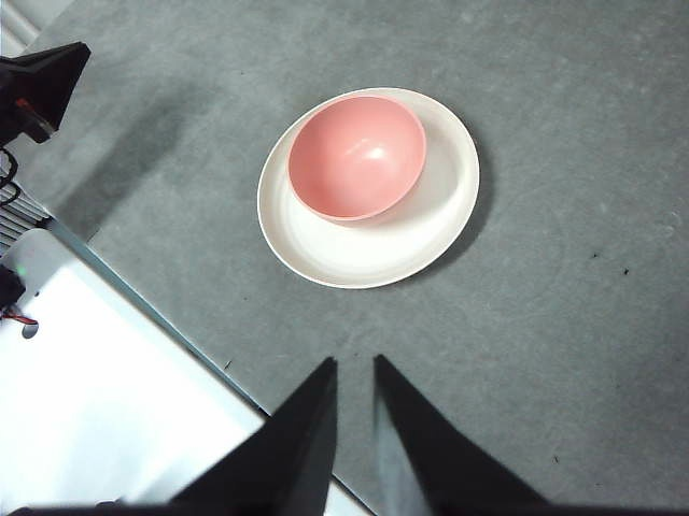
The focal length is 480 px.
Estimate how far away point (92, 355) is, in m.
0.46
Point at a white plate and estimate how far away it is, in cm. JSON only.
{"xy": [377, 252], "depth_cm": 42.3}
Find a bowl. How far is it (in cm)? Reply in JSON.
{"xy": [357, 155], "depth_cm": 45.7}
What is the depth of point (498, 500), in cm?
6.6
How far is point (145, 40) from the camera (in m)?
0.62
